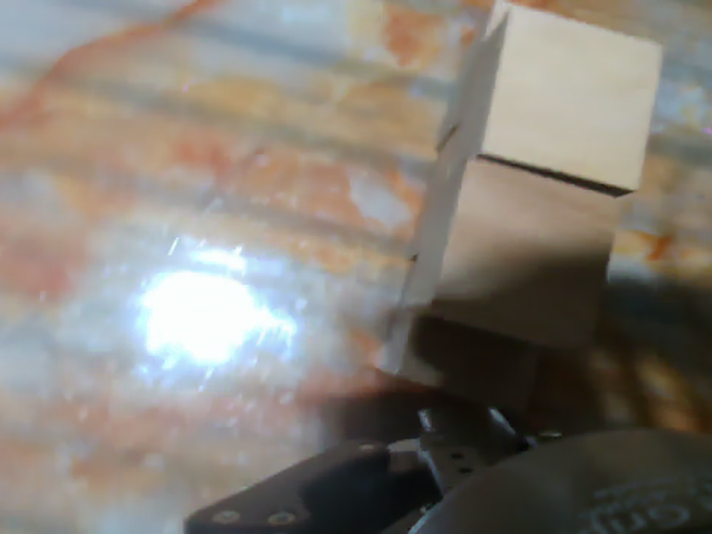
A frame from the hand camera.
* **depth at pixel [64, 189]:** 0.34 meters
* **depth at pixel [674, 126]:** 0.38 meters
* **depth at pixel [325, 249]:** 0.35 meters
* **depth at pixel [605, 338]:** 0.37 meters
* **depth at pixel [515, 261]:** 0.25 meters
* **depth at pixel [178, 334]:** 0.34 meters
